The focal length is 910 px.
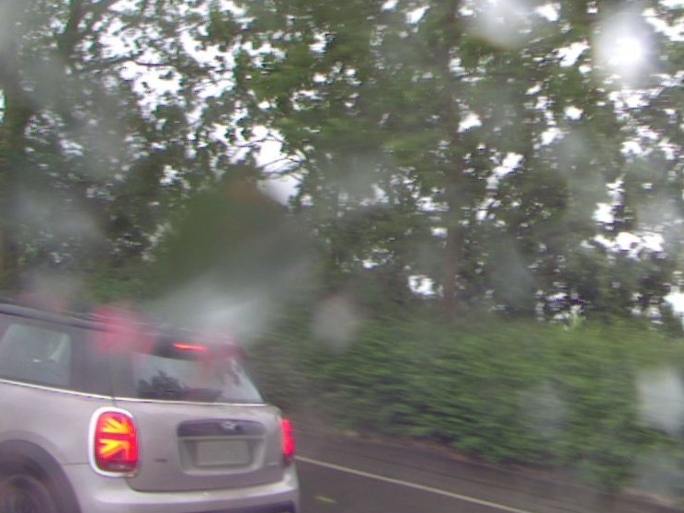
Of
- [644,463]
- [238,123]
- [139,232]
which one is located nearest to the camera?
[644,463]

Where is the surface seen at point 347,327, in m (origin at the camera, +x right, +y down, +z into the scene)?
(0.09, 0.93, 12.17)

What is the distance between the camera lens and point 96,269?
16.5m

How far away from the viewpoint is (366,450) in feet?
34.9

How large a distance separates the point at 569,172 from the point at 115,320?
7397 mm

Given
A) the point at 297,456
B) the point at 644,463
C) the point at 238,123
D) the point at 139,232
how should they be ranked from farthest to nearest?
the point at 238,123 → the point at 139,232 → the point at 644,463 → the point at 297,456

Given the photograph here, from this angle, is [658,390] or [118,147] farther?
[118,147]

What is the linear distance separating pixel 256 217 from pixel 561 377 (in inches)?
775

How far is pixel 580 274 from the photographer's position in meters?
14.9

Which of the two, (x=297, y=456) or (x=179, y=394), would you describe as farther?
(x=297, y=456)

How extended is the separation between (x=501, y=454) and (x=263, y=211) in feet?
64.3

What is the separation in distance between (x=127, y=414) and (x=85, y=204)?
12.8m

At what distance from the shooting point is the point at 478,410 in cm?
1034

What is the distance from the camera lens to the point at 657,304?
17.6m

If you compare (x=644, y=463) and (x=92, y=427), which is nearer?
(x=92, y=427)

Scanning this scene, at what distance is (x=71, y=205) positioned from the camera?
1686 cm

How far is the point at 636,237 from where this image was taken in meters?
19.0

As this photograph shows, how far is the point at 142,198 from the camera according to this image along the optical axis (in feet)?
54.5

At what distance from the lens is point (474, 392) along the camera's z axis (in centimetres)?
1052

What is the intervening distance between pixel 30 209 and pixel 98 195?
1282 mm

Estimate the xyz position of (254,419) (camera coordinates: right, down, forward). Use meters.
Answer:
(-0.44, 0.80, 4.64)

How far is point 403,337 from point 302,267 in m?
2.87

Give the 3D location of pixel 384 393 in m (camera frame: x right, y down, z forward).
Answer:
(0.54, 1.63, 11.12)
